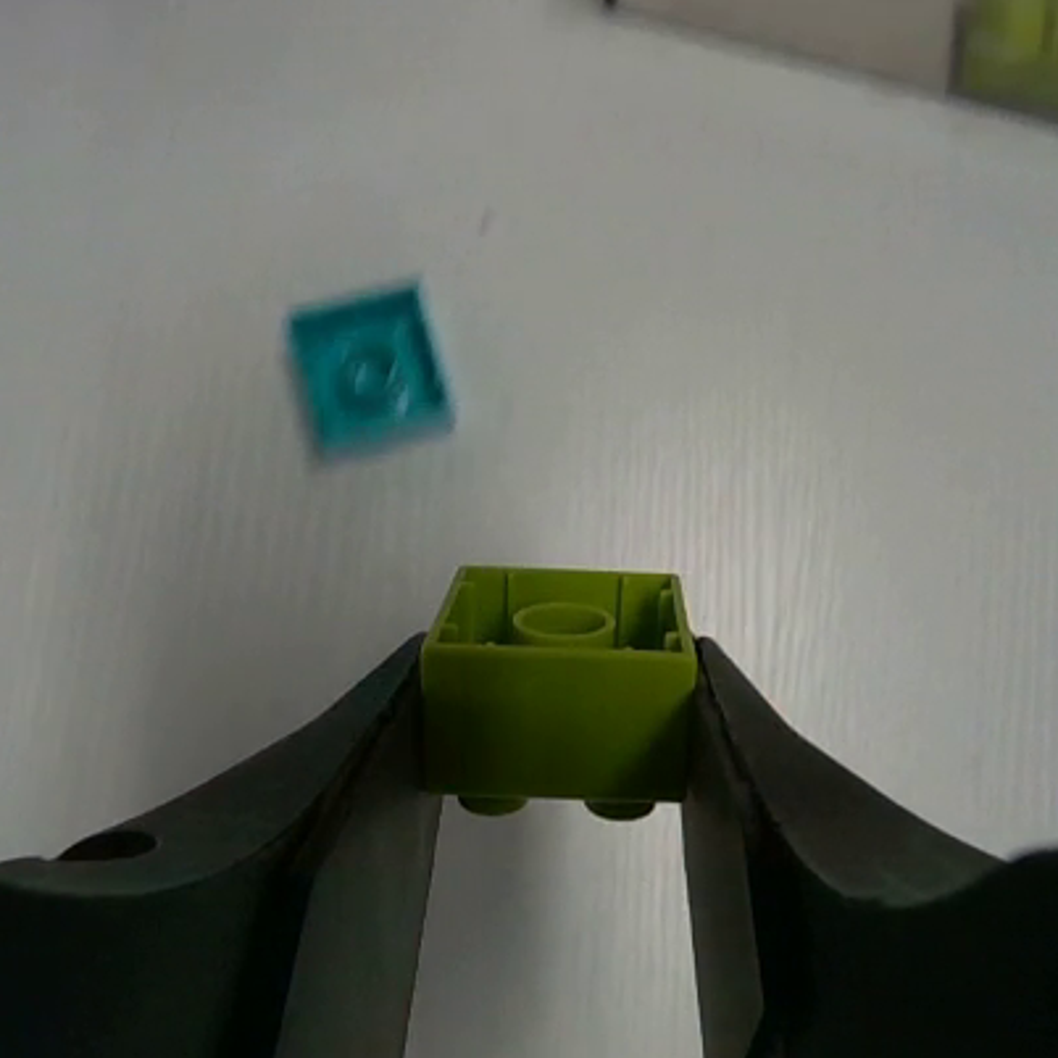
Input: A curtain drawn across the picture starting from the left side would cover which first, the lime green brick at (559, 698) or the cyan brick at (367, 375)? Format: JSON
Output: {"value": "the cyan brick"}
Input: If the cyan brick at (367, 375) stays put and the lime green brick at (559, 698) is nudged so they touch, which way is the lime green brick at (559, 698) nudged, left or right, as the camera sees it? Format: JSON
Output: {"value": "left"}
